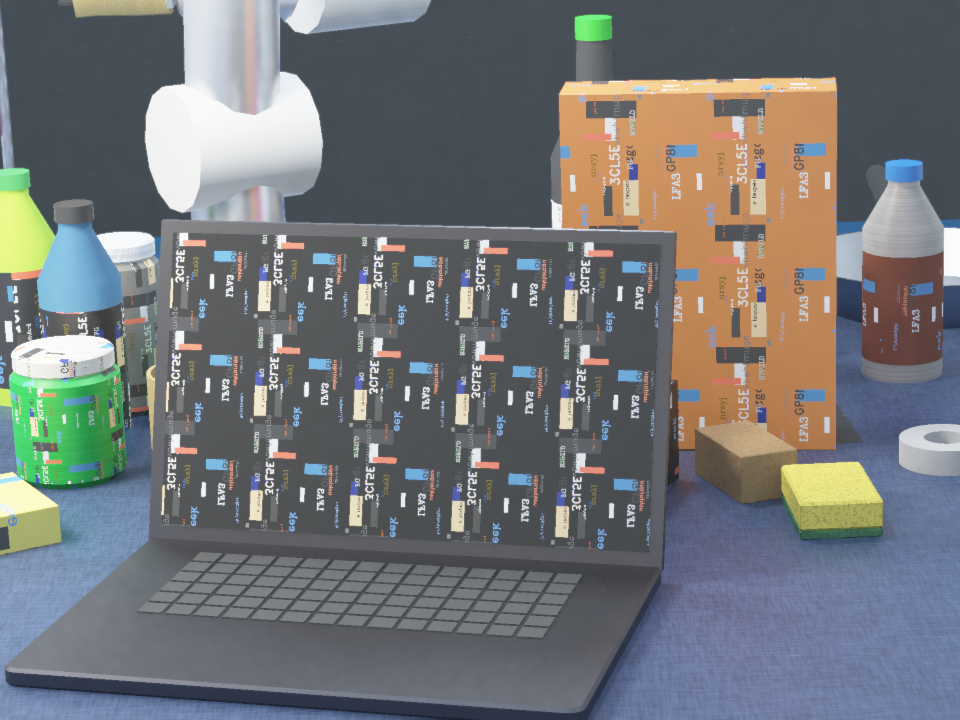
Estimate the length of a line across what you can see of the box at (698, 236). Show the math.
Physical size ≈ 26.2 cm
Opposite edges: (698, 80), (698, 427)
Apparent size = 427 − 80 = 347 px
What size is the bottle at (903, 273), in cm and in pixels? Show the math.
Physical size ≈ 18.3 cm
Opposite edges: (903, 160), (903, 382)
Apparent size = 382 − 160 = 222 px
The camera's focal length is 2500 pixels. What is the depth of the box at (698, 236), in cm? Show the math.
Distance from the camera = focal length × physical size ÷ apparent size = 2500 × 26.2 ÷ 347 = 188.8 cm
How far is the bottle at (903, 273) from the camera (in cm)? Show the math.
Distance from the camera = focal length × physical size ÷ apparent size = 2500 × 18.3 ÷ 222 = 206.1 cm
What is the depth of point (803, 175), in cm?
184.0
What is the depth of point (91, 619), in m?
1.571
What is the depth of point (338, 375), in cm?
168.5
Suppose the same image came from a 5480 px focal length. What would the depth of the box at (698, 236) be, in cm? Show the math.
Distance from the camera = focal length × physical size ÷ apparent size = 5480 × 26.2 ÷ 347 = 413.8 cm
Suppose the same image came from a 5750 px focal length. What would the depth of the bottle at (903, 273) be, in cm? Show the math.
Distance from the camera = focal length × physical size ÷ apparent size = 5750 × 18.3 ÷ 222 = 474.0 cm
